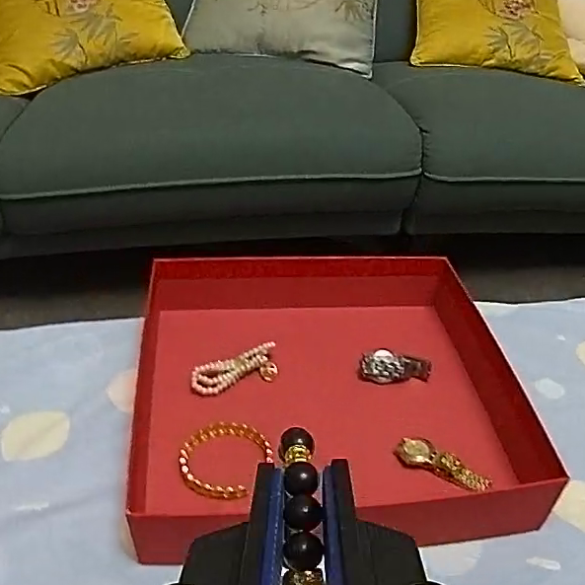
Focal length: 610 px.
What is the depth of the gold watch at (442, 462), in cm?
39.5
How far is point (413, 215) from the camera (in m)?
1.073
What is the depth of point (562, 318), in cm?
52.7
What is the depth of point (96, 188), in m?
0.886
